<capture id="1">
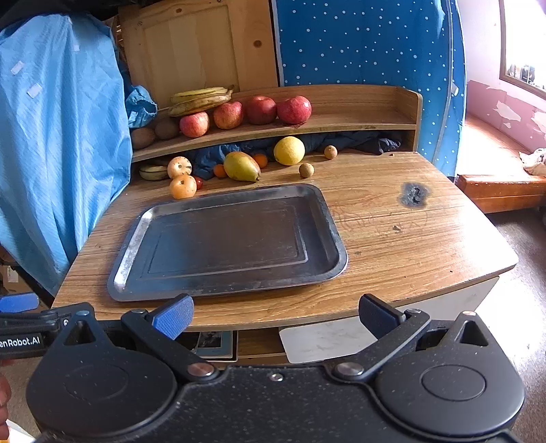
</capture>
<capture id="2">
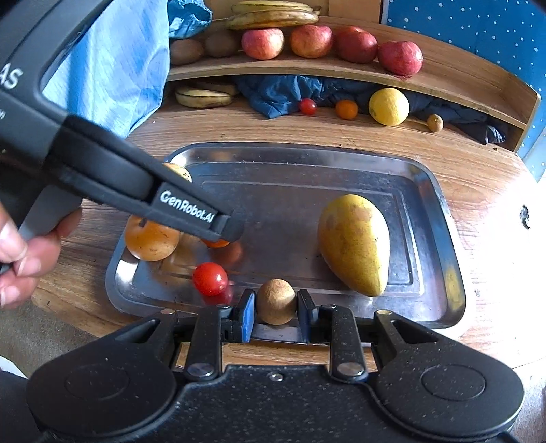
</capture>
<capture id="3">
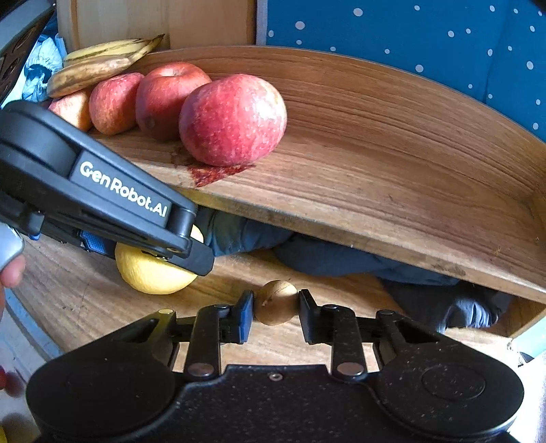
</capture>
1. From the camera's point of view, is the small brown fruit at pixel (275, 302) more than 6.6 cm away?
yes
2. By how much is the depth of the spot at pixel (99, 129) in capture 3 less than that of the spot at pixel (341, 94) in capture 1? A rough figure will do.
33 cm
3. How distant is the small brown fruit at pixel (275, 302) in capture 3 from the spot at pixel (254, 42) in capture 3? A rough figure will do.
approx. 20 cm
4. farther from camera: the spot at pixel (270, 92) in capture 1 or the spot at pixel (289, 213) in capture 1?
the spot at pixel (270, 92) in capture 1
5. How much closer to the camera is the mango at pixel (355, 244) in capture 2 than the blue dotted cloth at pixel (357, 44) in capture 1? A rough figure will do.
27 cm
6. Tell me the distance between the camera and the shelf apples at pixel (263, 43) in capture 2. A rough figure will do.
approx. 28 cm
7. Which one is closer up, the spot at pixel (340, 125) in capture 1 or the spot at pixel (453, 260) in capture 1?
the spot at pixel (453, 260) in capture 1
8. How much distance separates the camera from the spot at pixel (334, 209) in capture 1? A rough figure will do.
approx. 37 cm
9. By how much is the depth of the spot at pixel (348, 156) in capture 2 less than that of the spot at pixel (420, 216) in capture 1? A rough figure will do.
8 cm
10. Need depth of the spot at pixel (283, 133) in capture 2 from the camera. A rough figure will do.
approx. 30 cm
